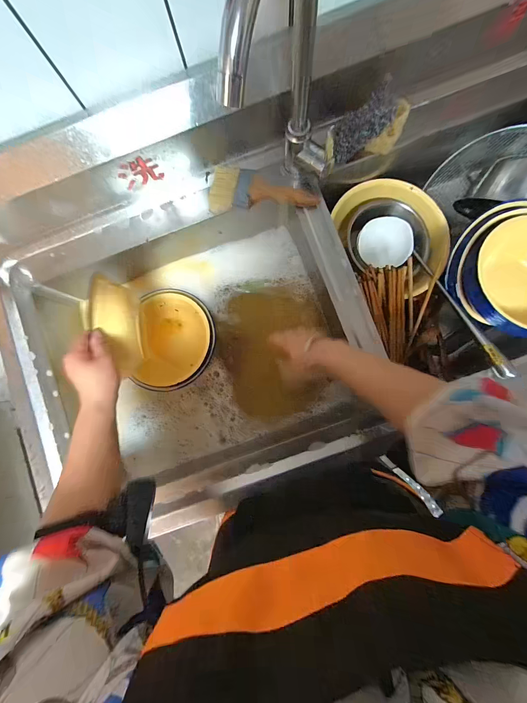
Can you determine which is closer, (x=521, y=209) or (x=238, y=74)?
(x=238, y=74)

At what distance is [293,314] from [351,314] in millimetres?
160

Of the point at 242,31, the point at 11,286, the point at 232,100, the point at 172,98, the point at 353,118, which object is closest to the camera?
the point at 242,31

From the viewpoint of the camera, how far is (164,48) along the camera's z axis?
0.336 meters

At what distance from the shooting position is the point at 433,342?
1.876 feet

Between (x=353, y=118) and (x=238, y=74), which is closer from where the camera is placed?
(x=238, y=74)

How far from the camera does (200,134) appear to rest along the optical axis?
42.7 cm

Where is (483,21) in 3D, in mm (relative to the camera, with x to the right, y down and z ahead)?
(324, -486, 397)

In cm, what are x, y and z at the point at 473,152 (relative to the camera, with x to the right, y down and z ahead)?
(44.1, -41.7, 56.6)

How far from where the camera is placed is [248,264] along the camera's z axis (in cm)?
58.9

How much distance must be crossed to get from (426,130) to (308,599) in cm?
78.2

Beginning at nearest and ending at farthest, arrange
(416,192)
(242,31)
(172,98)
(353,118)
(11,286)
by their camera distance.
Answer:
(242,31), (172,98), (353,118), (11,286), (416,192)

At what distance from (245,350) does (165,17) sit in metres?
0.488

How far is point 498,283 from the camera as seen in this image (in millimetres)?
552

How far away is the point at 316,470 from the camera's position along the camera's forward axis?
17.09 inches

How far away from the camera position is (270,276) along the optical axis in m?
0.594

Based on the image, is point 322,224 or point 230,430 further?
point 230,430

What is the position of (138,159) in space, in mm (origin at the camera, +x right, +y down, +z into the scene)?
(-190, -293, 412)

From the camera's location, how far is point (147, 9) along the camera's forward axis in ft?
0.995

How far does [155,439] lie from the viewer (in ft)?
1.883

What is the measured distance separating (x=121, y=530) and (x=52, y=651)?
0.091m

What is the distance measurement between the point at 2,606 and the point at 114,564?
98mm

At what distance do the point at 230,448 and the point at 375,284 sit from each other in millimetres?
432
